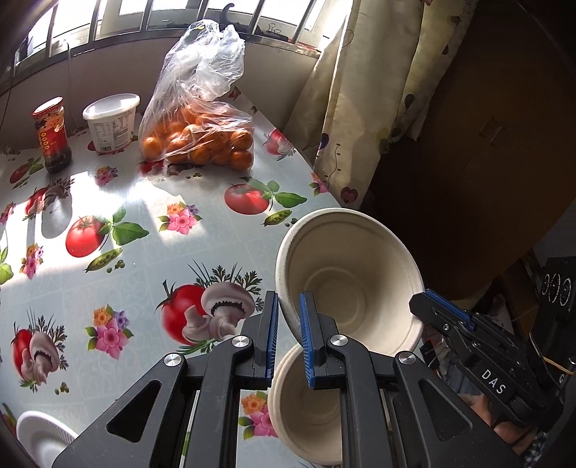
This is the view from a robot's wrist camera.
[INFO] the point at x=442, y=267 z-depth: 75.4 centimeters
[INFO] the point at x=387, y=133 / the point at x=316, y=205 distance: 27.6 centimeters
[INFO] depth at the point at x=226, y=314: 21.9 centimeters
[INFO] the point at x=316, y=205 camera range: 35.8 centimeters
[INFO] the point at x=185, y=295 depth: 21.5 centimeters
[INFO] less depth (the point at x=278, y=378 vs the point at x=387, y=133): The point at x=278, y=378
